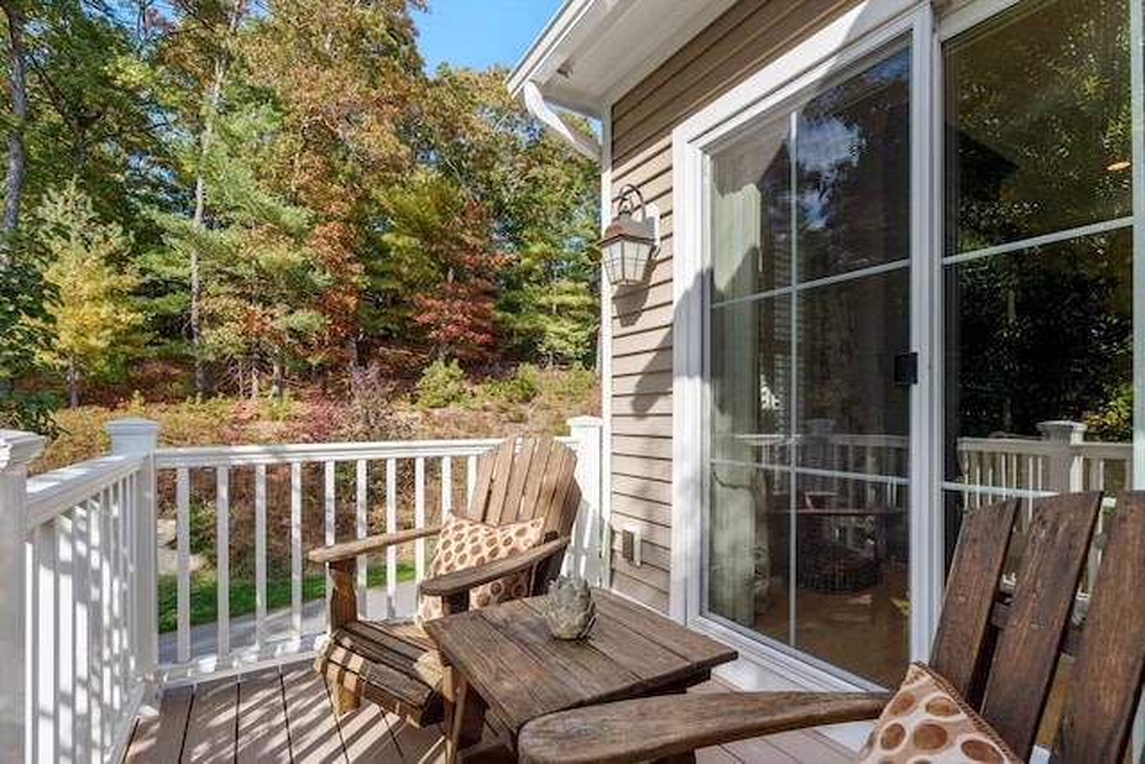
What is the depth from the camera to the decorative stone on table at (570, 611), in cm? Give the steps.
Edges: (570, 573), (570, 640)
Actual size across the view ≈ 17.1 cm
Size in pixels = 640 − 573 = 67 px
Focal length ≈ 590 px
Distance from the camera = focal length × actual size ÷ size in pixels = 590 × 17.1 ÷ 67 = 150.6 cm
